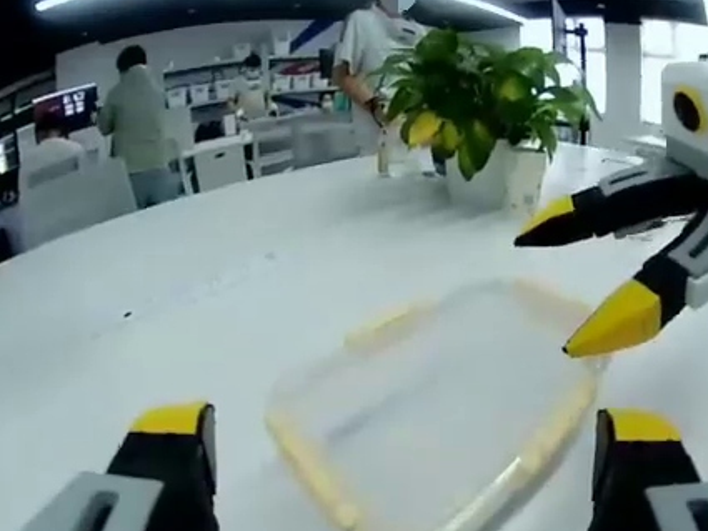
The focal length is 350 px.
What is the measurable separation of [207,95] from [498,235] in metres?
5.424

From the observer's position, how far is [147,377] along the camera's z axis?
264 mm

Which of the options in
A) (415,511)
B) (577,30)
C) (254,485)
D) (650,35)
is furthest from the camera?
(650,35)

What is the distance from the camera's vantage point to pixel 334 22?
529.8 centimetres

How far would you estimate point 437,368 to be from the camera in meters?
0.254

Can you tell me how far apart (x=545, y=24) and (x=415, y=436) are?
6405 mm

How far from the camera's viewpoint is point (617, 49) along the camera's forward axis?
3250 mm

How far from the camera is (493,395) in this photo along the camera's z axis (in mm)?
221

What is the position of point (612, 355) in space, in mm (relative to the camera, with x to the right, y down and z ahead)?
(209, 79, 226)

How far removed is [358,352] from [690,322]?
0.336 metres

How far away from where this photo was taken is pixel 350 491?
0.170m

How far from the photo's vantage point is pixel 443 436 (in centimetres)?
19.7

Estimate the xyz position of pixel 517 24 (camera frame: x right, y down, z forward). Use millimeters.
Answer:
(2684, -4219, 4547)

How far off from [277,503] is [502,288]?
11.50 inches

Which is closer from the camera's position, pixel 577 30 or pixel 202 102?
pixel 577 30

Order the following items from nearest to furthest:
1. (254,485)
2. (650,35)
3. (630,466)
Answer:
(630,466) < (254,485) < (650,35)

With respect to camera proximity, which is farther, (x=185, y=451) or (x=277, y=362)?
(x=277, y=362)

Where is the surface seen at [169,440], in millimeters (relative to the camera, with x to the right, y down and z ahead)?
(-52, 47, 78)

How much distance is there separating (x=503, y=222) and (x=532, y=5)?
5909mm

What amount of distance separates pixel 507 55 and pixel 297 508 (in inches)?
23.74

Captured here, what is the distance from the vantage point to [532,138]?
50.0 cm

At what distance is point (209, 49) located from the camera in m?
4.412

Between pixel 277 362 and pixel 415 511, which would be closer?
pixel 415 511
